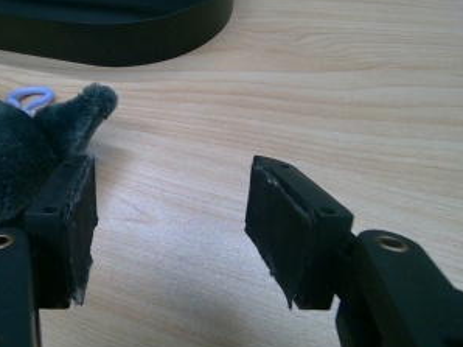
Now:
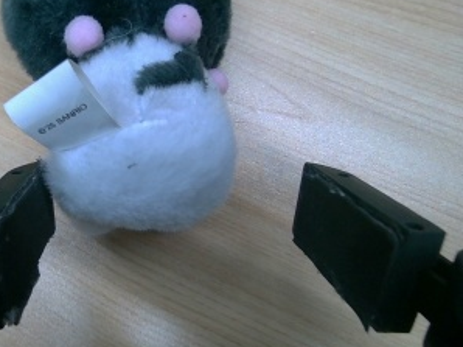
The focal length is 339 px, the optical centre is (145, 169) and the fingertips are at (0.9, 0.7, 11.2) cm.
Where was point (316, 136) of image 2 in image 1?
[158, 235]
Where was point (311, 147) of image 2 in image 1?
[154, 244]
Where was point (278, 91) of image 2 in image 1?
[128, 203]
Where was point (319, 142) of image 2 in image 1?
[161, 240]
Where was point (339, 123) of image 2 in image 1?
[177, 223]
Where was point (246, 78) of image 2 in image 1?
[102, 196]
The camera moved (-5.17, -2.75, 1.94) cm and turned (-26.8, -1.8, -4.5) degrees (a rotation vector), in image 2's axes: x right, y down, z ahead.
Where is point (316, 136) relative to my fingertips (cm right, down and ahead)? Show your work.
Same point in image 1: (158, 235)
Lens distortion: small
Corrected for the turn = (158, 235) rotated by (26.8, 1.8, 4.5) degrees = (170, 75)
Disparity in x = 170 - 316 = -146 px
Pixels from centre = 170 - 145 = 25 px
Depth = (focal length * move right - pixels from centre * move ahead) / disparity = (339 * (-5.17) - 25 * 1.94) / (-146) = (-1752.63 - 48.5) / (-146) = -1801.13 / (-146) = 12.3 cm
Right of the camera = (x - centre x) * depth / focal length = (316 - 145) * 12.3 / 339 = 6.2 cm
Down from the camera = (y - centre y) * depth / focal length = (136 - 169) * 12.3 / 339 = -1.2 cm
From the fingertips = (right, down, depth) - fingertips = (6.2, -1.2, 12.3) - (0.9, 0.7, 11.2) = (5.3, -1.9, 1.1) cm
If I closed now, would that point be between the fingertips? no
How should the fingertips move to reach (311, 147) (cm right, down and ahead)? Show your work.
Same point in image 1: (154, 244)
Lens distortion: small
Corrected for the turn = (154, 244) rotated by (26.8, 1.8, 4.5) degrees = (165, 84)
Disparity in x = 165 - 311 = -146 px
Pixels from centre = 165 - 145 = 20 px
Depth = (focal length * move right - pixels from centre * move ahead) / disparity = (339 * (-5.17) - 20 * 1.94) / (-146) = (-1752.63 - 38.8) / (-146) = -1791.43 / (-146) = 12.3 cm
Right of the camera = (x - centre x) * depth / focal length = (311 - 145) * 12.3 / 339 = 6.0 cm
Down from the camera = (y - centre y) * depth / focal length = (147 - 169) * 12.3 / 339 = -0.8 cm
From the fingertips = (right, down, depth) - fingertips = (6.0, -0.8, 12.3) - (0.9, 0.7, 11.2) = (5.1, -1.5, 1.1) cm
If I closed now, would that point be between the fingertips? no
